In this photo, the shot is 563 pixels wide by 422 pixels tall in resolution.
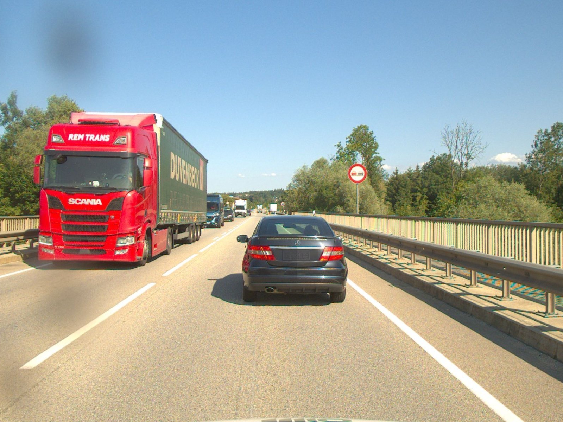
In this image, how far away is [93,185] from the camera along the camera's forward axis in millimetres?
14019

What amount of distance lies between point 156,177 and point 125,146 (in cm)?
219

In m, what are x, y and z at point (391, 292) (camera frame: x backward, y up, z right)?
(-10.39, -1.42, 2.00)

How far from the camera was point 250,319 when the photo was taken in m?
7.86

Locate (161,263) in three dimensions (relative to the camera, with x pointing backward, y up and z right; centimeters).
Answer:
(-1570, -138, -332)

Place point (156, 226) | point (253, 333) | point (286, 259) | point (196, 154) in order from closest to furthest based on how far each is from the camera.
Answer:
point (253, 333) → point (286, 259) → point (156, 226) → point (196, 154)

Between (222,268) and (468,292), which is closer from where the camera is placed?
(468,292)

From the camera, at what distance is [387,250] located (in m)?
17.4

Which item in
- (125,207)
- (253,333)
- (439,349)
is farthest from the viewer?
(125,207)

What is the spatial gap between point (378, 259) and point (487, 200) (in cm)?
3782

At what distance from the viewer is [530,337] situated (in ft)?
21.5

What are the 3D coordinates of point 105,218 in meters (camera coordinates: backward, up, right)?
(-14.11, -0.19, -4.39)

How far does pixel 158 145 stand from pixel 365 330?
10914 mm

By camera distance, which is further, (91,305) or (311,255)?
(91,305)

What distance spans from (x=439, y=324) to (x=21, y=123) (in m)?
69.8

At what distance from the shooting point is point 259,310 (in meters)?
8.53

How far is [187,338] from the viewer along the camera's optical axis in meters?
6.79

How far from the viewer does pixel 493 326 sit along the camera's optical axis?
7.36m

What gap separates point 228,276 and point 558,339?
7949mm

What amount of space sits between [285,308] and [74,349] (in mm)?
3408

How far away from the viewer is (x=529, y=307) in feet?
25.4

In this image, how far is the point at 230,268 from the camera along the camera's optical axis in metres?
14.5

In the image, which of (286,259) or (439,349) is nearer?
(439,349)
